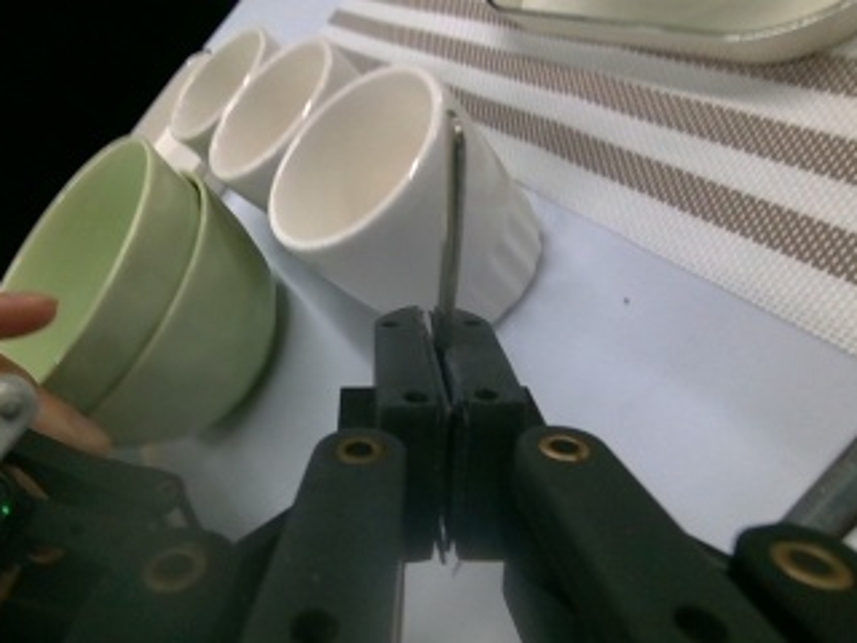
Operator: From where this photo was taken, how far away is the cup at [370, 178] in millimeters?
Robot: 196mm
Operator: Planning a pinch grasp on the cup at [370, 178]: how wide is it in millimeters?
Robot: 56mm
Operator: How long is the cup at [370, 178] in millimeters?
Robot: 86mm
